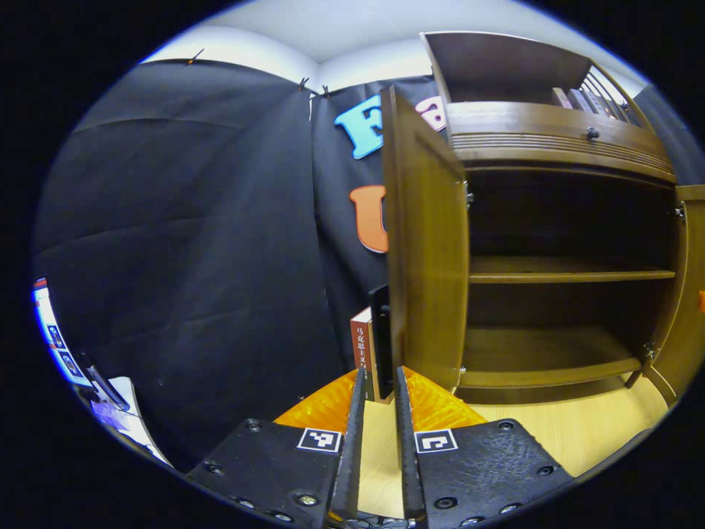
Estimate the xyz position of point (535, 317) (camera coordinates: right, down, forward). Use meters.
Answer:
(0.552, 0.189, 0.540)

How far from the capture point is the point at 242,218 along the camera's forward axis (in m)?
0.700

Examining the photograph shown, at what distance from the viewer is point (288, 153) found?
0.797 metres

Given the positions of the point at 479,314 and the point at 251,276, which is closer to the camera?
the point at 479,314

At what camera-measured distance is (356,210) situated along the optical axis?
880 mm

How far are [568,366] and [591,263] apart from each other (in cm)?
27.8

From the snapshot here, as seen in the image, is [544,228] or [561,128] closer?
[561,128]

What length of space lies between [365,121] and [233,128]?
21.15 inches

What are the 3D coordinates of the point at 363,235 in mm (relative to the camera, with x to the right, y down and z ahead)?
(39, -125, 884)

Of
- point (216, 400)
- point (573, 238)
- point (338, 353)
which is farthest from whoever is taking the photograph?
point (338, 353)

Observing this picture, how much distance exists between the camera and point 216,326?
25.21 inches

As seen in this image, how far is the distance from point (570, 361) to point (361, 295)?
79.3 cm

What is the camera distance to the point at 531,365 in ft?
1.236

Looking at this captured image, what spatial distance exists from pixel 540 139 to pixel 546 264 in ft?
0.960

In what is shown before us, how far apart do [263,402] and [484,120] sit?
1.147 metres

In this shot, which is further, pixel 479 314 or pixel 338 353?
pixel 338 353

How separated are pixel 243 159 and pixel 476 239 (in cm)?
80.4

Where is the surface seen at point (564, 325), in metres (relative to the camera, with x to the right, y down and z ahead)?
(0.659, 0.224, 0.493)

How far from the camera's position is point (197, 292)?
602 millimetres

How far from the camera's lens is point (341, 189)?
888mm

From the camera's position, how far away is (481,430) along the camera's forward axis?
0.053 meters

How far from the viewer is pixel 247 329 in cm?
71.5

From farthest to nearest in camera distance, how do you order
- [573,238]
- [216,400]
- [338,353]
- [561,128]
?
[338,353] → [216,400] → [573,238] → [561,128]
